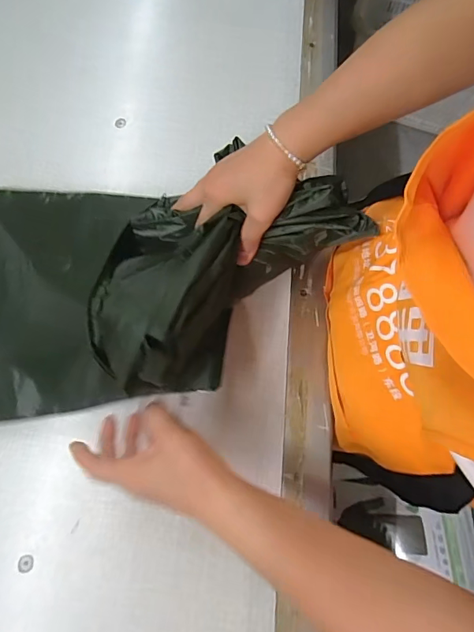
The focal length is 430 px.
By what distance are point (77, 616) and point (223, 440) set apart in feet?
0.647

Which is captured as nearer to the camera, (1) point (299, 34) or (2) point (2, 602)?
(2) point (2, 602)

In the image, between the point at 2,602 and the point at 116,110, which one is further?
the point at 116,110

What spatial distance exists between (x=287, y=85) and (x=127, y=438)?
0.464 m

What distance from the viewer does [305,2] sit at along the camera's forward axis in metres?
0.536

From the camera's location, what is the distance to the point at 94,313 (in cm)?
36.5

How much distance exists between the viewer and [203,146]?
20.57 inches

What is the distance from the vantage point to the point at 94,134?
0.520 metres

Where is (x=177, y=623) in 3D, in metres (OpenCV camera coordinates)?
(-0.056, 0.263, 0.459)

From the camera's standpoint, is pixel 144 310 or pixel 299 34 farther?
pixel 299 34

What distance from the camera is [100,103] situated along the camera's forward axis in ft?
1.711

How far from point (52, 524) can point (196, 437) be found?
8.44 inches

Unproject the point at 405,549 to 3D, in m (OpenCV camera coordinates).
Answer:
(0.295, 0.389, 0.885)

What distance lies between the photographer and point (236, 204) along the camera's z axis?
36.2cm

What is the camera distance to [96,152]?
0.516 metres

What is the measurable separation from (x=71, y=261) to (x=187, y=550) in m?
0.300

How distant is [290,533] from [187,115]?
1.531 ft

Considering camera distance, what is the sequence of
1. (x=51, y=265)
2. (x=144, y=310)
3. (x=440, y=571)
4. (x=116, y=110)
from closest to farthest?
(x=144, y=310) → (x=51, y=265) → (x=116, y=110) → (x=440, y=571)

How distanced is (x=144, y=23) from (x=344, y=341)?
1.734ft

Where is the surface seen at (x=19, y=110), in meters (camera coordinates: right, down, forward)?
(-0.295, -0.279, 0.515)

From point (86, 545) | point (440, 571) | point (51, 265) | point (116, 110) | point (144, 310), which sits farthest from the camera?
point (440, 571)

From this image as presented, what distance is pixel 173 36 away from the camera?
0.544 m

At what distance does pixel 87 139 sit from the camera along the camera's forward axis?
20.36 inches
